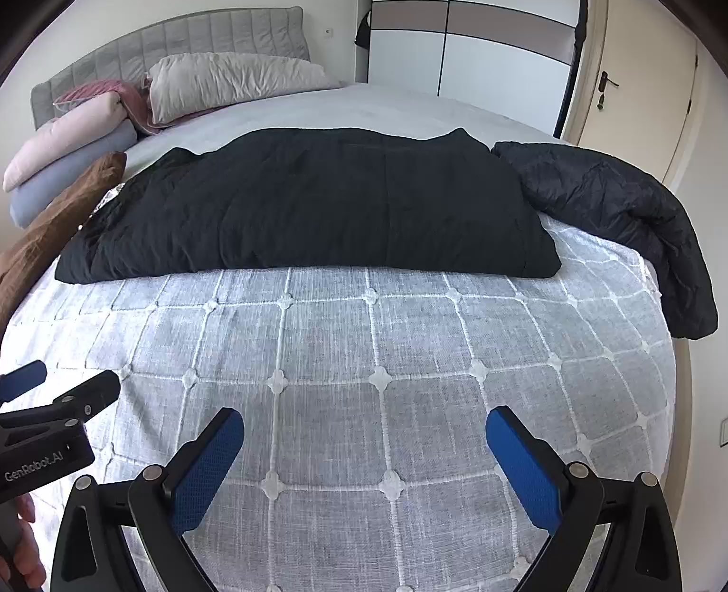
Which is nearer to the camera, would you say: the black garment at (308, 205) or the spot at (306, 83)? The black garment at (308, 205).
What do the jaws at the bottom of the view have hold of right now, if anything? Nothing, they're open and empty.
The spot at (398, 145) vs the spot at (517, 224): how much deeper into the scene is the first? Something like 12.4 cm.
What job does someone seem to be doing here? Someone seems to be folding or arranging dark cloth items on a bed using hand-held grippers.
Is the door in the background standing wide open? No, it looks closed.
